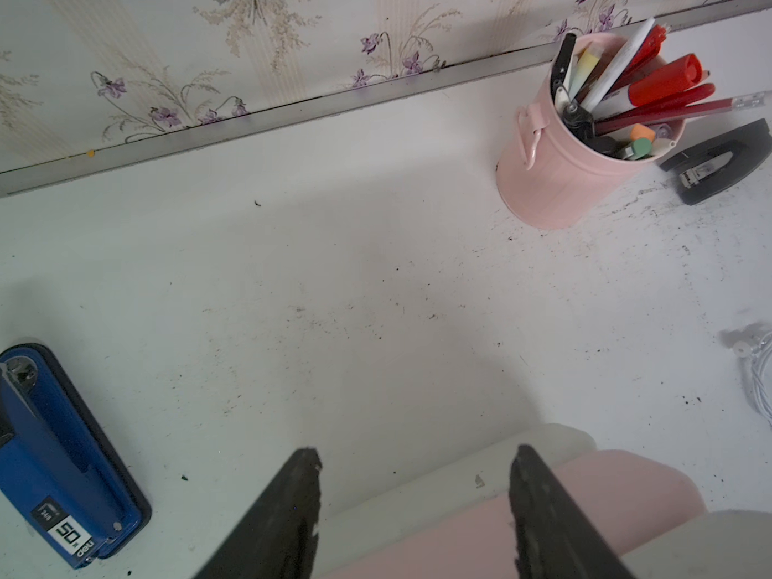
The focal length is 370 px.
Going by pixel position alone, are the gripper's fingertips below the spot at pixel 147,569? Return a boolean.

False.

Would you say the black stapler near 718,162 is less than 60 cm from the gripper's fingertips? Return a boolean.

true

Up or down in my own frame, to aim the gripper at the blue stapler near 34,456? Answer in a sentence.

Move the gripper down.

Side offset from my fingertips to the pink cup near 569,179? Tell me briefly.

For the pink cup near 569,179: 10.8 cm right.

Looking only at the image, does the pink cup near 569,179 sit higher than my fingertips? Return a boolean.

True.

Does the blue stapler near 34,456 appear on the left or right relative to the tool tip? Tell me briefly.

From what I can see, left.

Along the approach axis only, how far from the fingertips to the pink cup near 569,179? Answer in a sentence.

It's 19.2 cm.

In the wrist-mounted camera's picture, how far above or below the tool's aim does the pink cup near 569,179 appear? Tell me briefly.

About 1.4 cm up.

